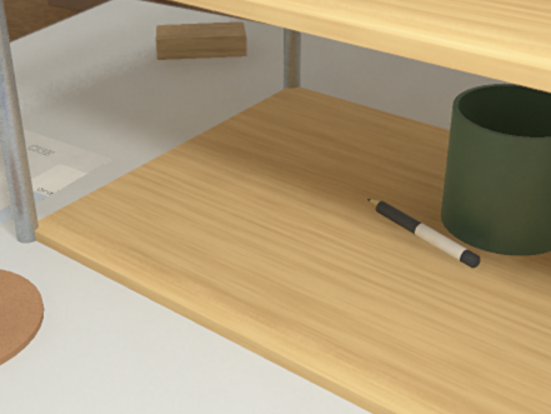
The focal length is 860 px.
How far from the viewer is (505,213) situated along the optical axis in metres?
0.491

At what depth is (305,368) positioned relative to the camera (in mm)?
421

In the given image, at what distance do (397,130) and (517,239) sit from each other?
0.567 feet

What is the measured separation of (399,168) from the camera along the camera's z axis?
0.595 meters

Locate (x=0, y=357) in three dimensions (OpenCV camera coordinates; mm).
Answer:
(-139, 76, 431)

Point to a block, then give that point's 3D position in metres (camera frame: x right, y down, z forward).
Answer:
(200, 40), at (-0.069, -0.154, 0.787)

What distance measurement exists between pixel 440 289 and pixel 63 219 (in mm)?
236

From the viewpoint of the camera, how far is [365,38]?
1.048ft

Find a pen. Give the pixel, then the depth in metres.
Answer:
(426, 233), 0.512 metres

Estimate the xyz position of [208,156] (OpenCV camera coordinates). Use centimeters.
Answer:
(-4.8, -3.6, 61.0)

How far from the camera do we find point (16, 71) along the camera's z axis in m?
0.768

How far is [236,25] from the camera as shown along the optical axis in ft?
2.668

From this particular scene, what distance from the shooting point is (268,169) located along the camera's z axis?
23.38 inches

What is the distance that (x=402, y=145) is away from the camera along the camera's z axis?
0.625m

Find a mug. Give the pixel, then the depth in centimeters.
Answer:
(514,173), 47.7 centimeters
